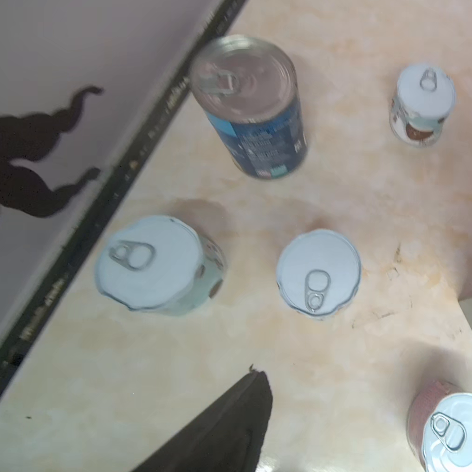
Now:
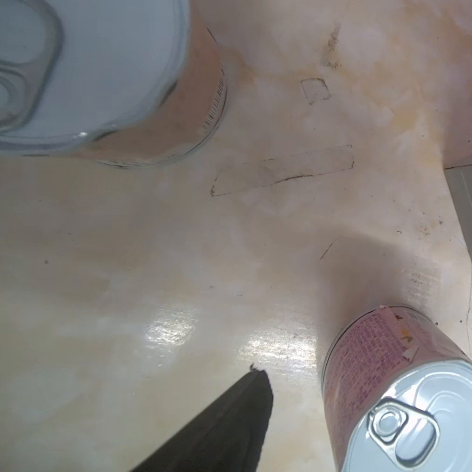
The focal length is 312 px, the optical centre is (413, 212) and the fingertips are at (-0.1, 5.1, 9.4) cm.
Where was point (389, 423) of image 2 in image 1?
[440, 425]
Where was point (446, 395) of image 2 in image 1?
[468, 413]
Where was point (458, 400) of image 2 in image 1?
out of view
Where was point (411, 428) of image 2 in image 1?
[452, 429]
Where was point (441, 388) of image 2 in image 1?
[465, 409]
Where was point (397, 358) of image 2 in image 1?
[441, 396]
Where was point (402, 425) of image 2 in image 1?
[447, 427]
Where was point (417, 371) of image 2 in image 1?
[449, 397]
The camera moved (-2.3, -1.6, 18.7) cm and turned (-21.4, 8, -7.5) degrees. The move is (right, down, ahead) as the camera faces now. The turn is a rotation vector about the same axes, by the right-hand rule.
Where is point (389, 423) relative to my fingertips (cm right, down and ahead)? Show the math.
Same point in image 1: (440, 425)
Lens distortion: small, but non-square pixels can throw off triangulation
Depth ~ 12.1 cm
Right of the camera ~ -1.0 cm
Down from the camera ~ 7.7 cm
Offset = (right, down, depth) - fingertips = (-1.0, 7.7, 12.1) - (-0.1, 5.1, 9.4) = (-0.9, 2.6, 2.7) cm
Would the fingertips close on that exact spot? no
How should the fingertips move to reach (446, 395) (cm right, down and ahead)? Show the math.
Same point in image 1: (468, 413)
Lens distortion: small, but non-square pixels can throw off triangulation
Depth ~ 12.9 cm
Right of the camera ~ 1.3 cm
Down from the camera ~ 7.1 cm
Offset = (right, down, depth) - fingertips = (1.3, 7.1, 12.9) - (-0.1, 5.1, 9.4) = (1.4, 2.0, 3.5) cm
Would the fingertips close on that exact spot? no
